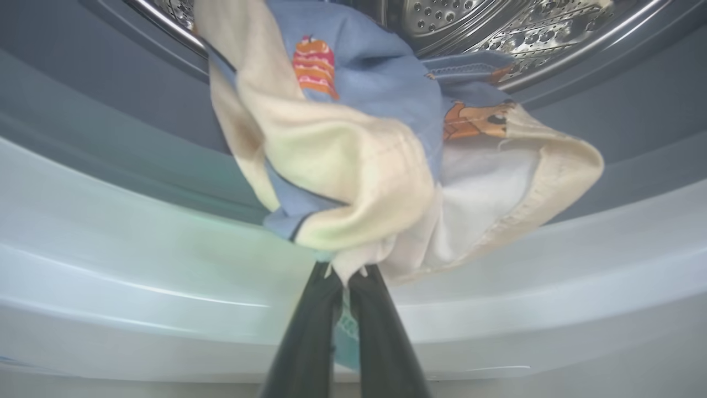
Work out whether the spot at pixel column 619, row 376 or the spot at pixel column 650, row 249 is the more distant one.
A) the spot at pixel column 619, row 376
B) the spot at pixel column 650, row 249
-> A
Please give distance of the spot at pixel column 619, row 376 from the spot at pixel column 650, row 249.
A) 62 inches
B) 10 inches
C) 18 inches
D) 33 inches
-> C
